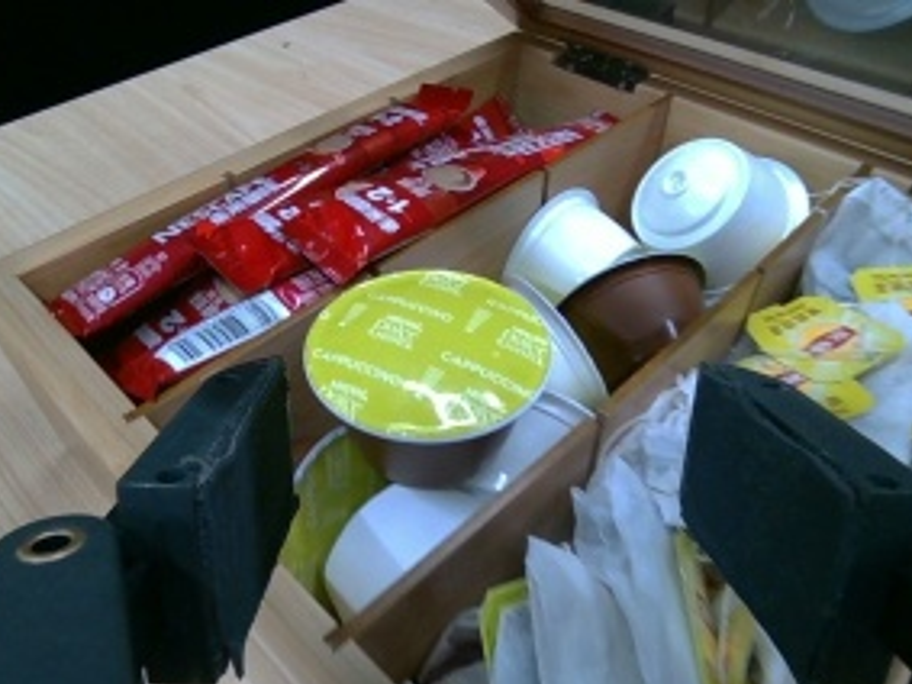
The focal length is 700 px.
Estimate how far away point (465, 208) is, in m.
0.202
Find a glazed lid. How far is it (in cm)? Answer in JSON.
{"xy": [430, 343], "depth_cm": 15.2}
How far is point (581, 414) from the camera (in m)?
0.153
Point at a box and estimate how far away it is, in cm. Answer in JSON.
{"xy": [736, 101], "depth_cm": 23.3}
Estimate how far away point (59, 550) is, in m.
0.069
